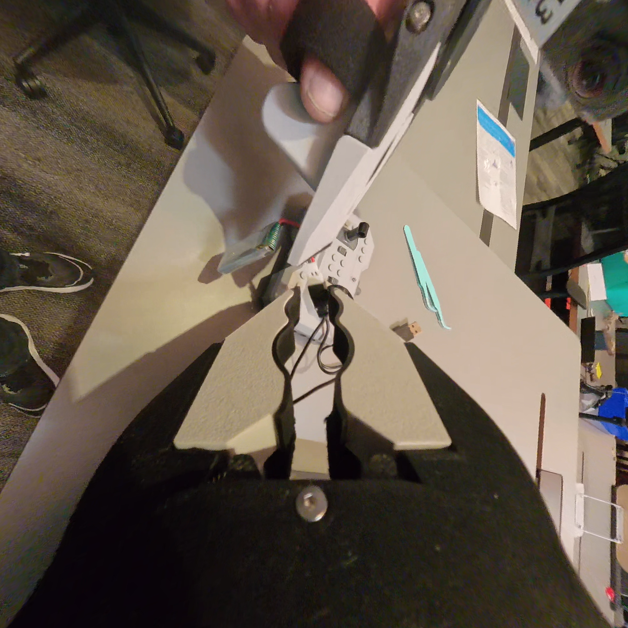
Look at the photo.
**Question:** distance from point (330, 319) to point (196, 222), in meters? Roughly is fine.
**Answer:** 0.12 m.

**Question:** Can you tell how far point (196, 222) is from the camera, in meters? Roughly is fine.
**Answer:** 0.18 m.

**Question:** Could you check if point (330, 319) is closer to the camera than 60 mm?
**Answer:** No.

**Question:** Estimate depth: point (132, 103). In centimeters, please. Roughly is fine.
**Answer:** 101 cm.

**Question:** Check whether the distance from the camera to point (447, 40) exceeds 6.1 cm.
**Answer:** Yes.

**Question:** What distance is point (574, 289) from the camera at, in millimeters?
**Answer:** 1353 mm.

